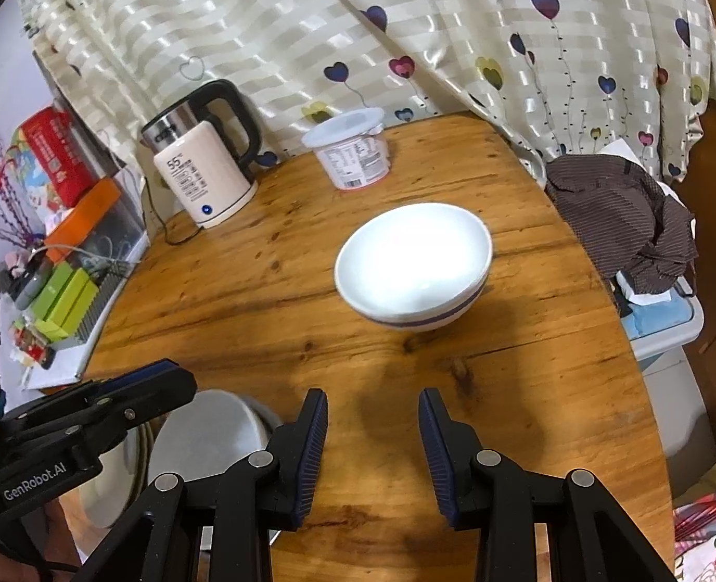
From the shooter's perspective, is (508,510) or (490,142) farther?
(490,142)

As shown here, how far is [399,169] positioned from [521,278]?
0.860 ft

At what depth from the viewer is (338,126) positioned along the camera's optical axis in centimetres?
39.7

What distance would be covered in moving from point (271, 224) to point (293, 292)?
170mm

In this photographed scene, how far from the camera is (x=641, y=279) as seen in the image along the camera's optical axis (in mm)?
431

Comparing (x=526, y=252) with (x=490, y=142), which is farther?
(x=490, y=142)

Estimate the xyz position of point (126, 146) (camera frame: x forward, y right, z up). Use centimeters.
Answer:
(50.9, -50.4, 32.4)

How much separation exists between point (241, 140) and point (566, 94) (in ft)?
2.291

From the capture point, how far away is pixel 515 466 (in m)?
0.068

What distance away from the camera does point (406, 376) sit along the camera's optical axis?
22.6 cm

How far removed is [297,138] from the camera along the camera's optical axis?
59.8 cm

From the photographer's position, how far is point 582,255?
0.234 metres

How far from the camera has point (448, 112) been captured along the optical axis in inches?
22.02

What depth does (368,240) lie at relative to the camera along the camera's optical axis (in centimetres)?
25.4

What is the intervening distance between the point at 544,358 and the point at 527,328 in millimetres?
28

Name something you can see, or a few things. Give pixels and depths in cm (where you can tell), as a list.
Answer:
- blue band (442, 315)
- electric kettle (204, 164): 47.3 cm
- white lidded tub (353, 149): 37.8 cm

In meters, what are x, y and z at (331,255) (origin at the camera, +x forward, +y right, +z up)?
(0.352, -0.029, 0.039)

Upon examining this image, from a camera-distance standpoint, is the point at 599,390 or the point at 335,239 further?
the point at 335,239
